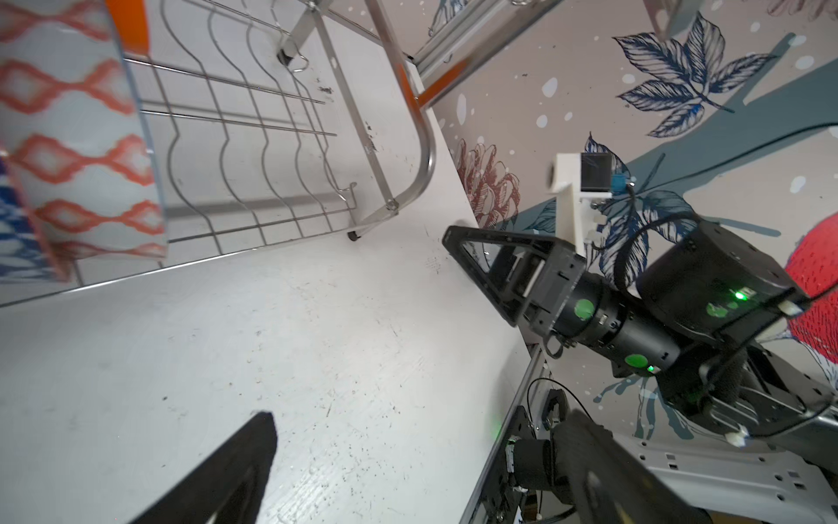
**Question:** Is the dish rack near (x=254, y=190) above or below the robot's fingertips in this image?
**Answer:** Above.

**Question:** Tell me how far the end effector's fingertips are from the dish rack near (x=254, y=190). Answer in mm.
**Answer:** 278 millimeters.

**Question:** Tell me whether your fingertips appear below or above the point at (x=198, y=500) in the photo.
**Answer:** Above.

